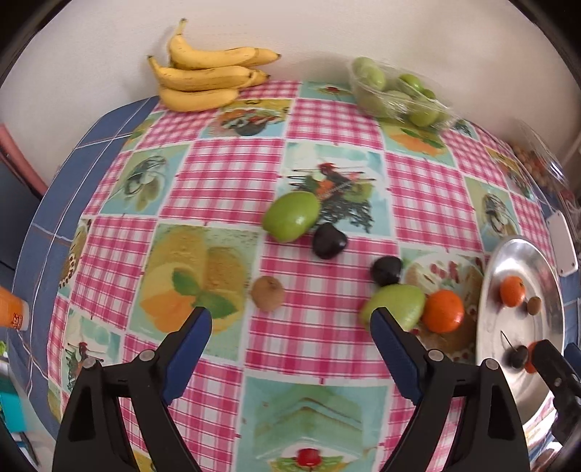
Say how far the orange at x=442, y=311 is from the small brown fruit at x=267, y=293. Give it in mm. The orange at x=442, y=311 and the small brown fruit at x=267, y=293 sit about 138 mm from each other.
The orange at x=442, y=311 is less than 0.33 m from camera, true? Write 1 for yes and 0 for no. 1
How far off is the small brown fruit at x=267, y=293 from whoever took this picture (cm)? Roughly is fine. Seen from the camera, the small brown fruit at x=267, y=293 lies at a depth of 16 cm.
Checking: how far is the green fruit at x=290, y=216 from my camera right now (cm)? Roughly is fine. The green fruit at x=290, y=216 has a depth from the camera of 17 cm.
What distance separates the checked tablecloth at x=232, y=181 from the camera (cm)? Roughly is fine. The estimated depth of the checked tablecloth at x=232, y=181 from the camera is 23 cm.
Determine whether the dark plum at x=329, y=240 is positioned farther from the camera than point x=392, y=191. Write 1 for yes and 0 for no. 0
